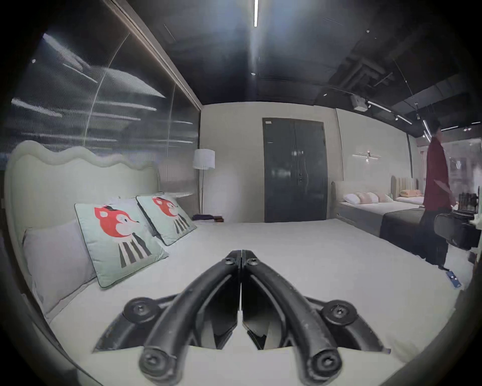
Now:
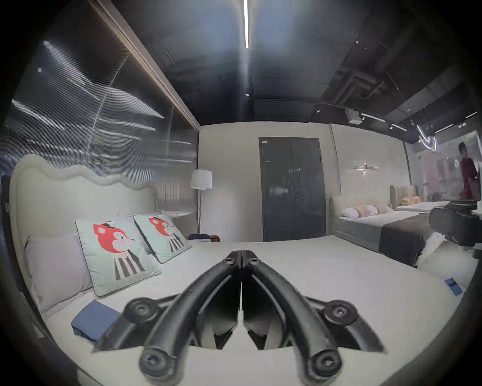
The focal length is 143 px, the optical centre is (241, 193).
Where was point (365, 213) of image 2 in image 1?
[366, 200]
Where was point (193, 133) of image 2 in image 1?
[195, 112]
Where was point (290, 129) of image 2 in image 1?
[294, 110]
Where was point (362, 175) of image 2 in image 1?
[365, 163]
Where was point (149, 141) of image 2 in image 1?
[150, 122]
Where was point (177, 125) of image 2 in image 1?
[179, 105]
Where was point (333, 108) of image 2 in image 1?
[339, 93]
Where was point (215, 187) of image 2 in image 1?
[218, 166]
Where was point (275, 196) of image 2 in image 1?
[278, 178]
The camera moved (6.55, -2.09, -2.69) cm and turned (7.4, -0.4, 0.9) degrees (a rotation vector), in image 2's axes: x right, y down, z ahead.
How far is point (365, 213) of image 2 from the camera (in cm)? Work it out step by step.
Same point in image 1: (366, 200)
Lens distortion: too large to triangulate
Estimated depth ~ 211.4 cm
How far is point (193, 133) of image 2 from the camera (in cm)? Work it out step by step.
Same point in image 1: (195, 112)
Lens distortion: too large to triangulate
Estimated depth ~ 288.1 cm
